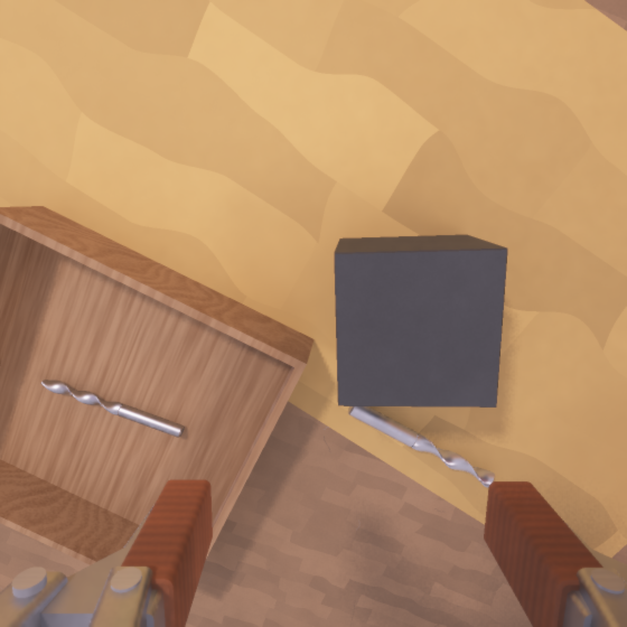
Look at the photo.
The block located at [419, 320] has a depth from the camera of 6.0 inches.
Depth comparison of pixel [251, 544] and pixel [351, 211]: the farther is pixel [251, 544].
The camera is separated from the tray located at [133, 361] by 8.9 inches.
Pixel [76, 187] lies at roughly 8.2 inches from the camera.
Measured from the camera, pixel [130, 206] is 8.2 inches away.
From the lens, pixel [185, 244] is about 8.3 inches away.
In camera coordinates, pixel [554, 303] has a depth of 7.9 inches.
